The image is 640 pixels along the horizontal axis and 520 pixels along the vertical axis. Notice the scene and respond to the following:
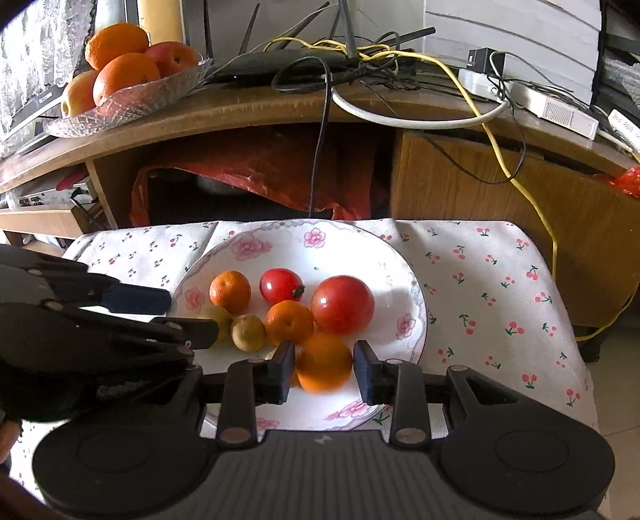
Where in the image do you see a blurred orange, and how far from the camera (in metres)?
(325, 362), 0.132 metres

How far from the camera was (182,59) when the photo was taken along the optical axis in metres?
0.26

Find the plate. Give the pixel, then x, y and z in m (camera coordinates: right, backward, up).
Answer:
(416, 296), at (0.062, -0.191, -0.013)

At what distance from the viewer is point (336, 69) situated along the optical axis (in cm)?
30.8

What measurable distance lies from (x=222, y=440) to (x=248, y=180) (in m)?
0.32

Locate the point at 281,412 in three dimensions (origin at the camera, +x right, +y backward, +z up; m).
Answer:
(-0.025, -0.164, -0.081)

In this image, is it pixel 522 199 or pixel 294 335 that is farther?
pixel 522 199

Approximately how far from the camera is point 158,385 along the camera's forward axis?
78mm

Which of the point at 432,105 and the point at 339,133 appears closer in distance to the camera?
the point at 432,105

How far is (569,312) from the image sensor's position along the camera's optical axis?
314 mm

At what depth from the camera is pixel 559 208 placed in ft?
0.79

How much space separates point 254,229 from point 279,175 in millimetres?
128

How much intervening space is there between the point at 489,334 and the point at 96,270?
0.40 m

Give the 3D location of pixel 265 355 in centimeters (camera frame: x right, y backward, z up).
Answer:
(-4.0, -19.6, -5.3)

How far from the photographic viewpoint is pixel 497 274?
0.770ft

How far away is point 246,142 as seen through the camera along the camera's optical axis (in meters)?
0.36

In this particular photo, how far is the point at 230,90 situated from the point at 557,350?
1.397 feet

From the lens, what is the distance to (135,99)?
217 millimetres

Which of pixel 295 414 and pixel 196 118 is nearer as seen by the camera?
pixel 295 414
